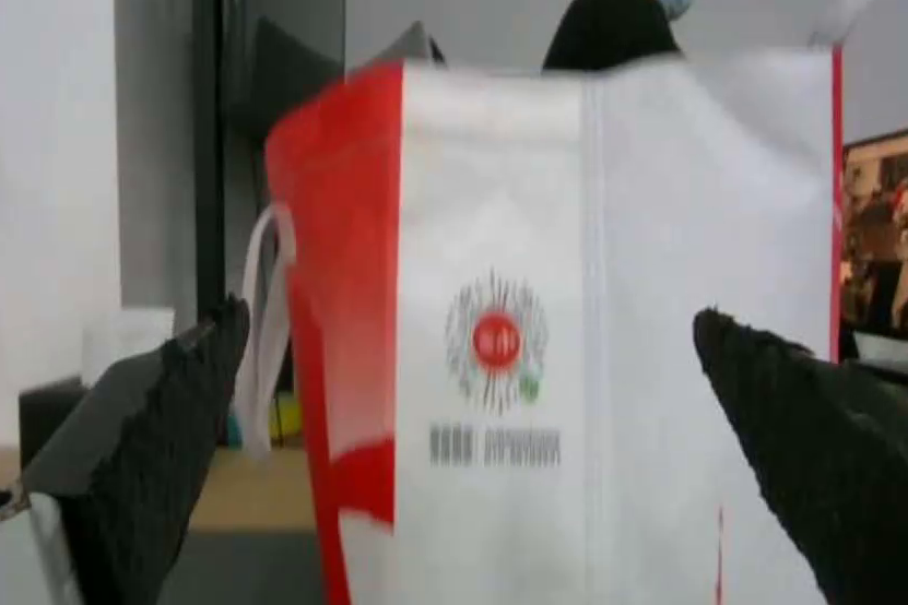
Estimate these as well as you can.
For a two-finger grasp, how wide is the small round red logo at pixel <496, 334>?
~0.8 in
